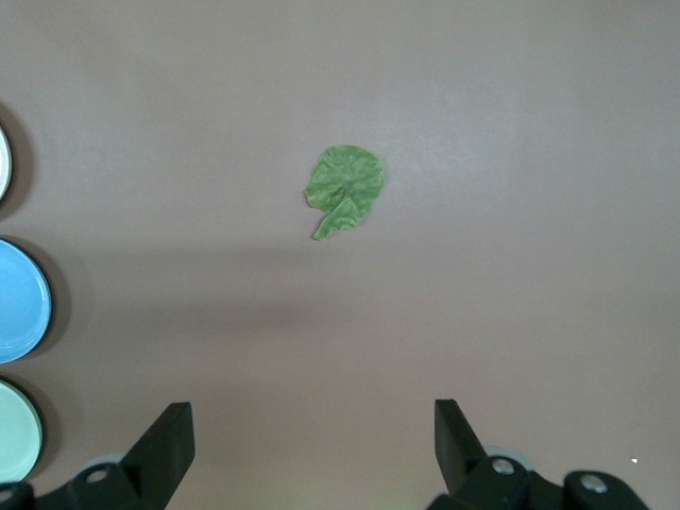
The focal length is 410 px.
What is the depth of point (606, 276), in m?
0.62
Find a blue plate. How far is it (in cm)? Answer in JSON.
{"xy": [19, 302], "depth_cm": 62.7}
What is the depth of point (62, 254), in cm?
62.3
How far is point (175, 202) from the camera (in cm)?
60.8
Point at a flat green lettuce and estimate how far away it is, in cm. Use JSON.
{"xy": [345, 191], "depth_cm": 60.1}
